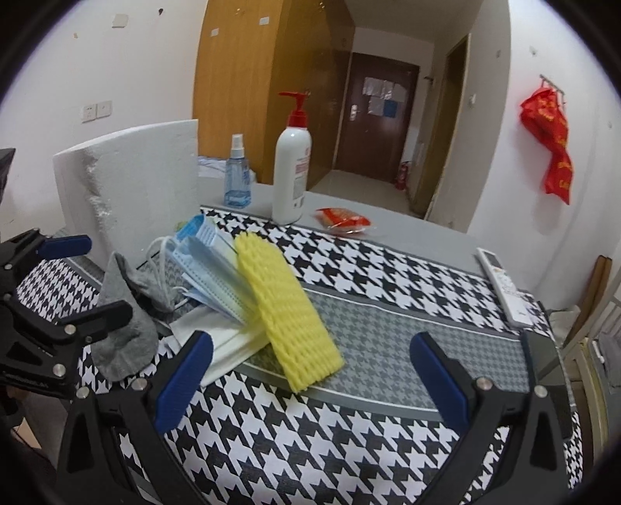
depth of the surface at (464, 248) (cm)	38.7
depth of the surface at (281, 179) (cm)	31.7
depth of the surface at (318, 325) (cm)	17.6
depth of the surface at (366, 451) (cm)	12.4
